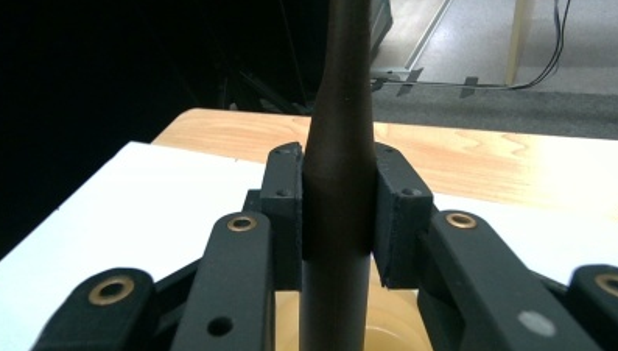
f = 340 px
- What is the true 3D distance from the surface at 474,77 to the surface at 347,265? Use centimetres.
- 165.1 cm
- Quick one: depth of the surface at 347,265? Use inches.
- 3.6 in
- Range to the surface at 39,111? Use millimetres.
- 794 mm
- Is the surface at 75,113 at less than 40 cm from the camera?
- no
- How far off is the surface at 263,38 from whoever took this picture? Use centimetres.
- 120.1 cm
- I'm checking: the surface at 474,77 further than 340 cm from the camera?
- no
